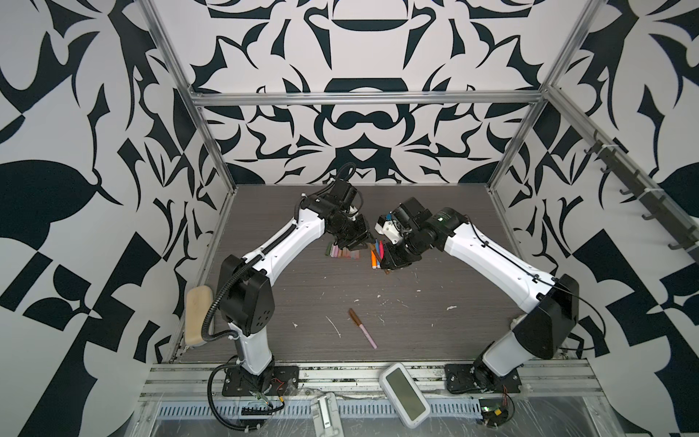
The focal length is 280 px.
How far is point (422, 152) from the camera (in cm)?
116.6
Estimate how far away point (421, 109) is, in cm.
100.6
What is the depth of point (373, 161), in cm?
118.6
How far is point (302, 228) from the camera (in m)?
0.557
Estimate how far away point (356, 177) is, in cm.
124.3
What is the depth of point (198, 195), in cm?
103.3
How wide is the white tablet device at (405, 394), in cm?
8.1
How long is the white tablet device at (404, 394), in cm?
14.0
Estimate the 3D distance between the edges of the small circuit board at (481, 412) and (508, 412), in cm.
7.0
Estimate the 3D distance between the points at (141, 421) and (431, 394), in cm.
74.6
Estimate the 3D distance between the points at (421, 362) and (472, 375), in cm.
13.3
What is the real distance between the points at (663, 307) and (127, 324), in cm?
123.8
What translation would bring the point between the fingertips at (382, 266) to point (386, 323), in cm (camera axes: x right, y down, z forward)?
2.1, 19.2, 7.5
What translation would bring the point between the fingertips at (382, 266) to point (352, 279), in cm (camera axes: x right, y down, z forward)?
-8.4, 8.1, 17.8
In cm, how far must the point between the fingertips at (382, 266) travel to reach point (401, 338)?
23.6
